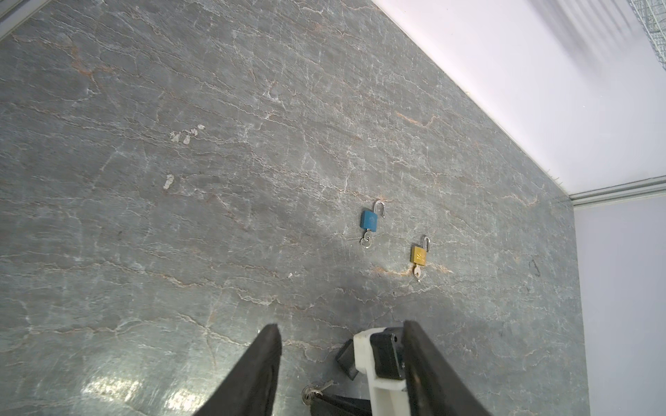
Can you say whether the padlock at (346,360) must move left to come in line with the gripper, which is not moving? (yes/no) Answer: Yes.
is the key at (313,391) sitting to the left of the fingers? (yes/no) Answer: Yes.
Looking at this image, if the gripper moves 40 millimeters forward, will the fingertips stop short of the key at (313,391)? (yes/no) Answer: Yes.
